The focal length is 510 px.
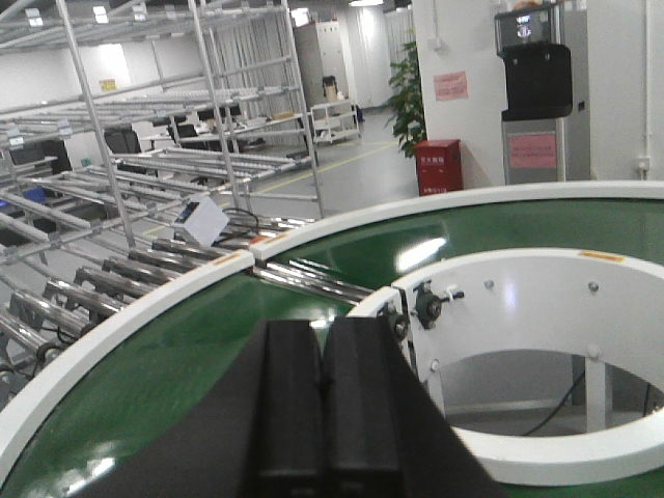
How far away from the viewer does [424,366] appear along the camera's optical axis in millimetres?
1086

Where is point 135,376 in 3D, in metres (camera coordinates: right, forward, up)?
(-0.344, 0.960, -0.277)

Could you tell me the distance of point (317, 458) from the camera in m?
0.081

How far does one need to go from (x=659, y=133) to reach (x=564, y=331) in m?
2.472

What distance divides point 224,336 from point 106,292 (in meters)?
0.720

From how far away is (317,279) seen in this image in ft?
4.039

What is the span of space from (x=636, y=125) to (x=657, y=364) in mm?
2601

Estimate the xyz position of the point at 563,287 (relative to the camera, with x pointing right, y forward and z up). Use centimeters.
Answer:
(49.6, 104.6, -12.2)

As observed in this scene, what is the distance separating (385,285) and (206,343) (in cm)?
40.2

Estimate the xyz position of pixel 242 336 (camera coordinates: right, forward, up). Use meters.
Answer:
(-0.156, 1.029, -0.219)

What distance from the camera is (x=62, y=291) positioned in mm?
1567

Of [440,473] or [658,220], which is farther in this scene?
[658,220]

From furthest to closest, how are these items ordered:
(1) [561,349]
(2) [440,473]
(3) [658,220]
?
(3) [658,220] → (1) [561,349] → (2) [440,473]

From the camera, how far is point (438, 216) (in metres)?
1.527

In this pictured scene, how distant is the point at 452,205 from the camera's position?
5.172 feet

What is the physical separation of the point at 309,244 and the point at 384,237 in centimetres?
21.8

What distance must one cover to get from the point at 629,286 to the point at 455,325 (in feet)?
1.097

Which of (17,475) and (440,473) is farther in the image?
(17,475)

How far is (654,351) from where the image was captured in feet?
2.908

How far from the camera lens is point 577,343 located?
104.8 cm

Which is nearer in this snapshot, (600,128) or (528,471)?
(528,471)

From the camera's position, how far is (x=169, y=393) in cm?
88.6

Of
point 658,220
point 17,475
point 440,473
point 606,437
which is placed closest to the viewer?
point 440,473
